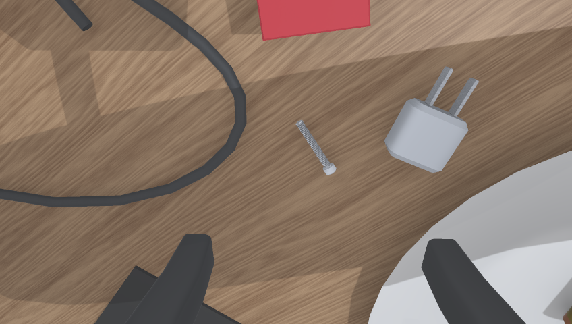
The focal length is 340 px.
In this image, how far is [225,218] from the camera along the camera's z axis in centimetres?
19.8

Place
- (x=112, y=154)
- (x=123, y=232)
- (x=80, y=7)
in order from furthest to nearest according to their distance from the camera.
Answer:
(x=123, y=232) → (x=112, y=154) → (x=80, y=7)

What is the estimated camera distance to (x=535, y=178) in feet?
0.529

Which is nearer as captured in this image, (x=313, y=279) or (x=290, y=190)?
(x=290, y=190)

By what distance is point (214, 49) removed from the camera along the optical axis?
157 mm

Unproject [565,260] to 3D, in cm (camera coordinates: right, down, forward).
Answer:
(15.9, 5.6, 19.5)

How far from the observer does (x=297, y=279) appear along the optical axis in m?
0.214

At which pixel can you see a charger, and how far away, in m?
(429, 128), 0.152 m

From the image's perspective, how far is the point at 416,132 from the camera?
0.503ft

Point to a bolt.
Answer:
(316, 148)

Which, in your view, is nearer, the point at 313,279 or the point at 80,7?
the point at 80,7

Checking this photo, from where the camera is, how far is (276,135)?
17.6cm

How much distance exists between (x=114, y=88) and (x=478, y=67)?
0.175 meters

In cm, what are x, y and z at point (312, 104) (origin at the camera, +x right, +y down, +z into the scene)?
(1.3, -2.8, 16.9)

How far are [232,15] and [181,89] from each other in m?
0.043

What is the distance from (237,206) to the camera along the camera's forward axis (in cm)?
19.5

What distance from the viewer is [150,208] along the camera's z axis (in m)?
0.198

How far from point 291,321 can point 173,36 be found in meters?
0.188

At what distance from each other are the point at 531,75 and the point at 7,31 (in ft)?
0.806
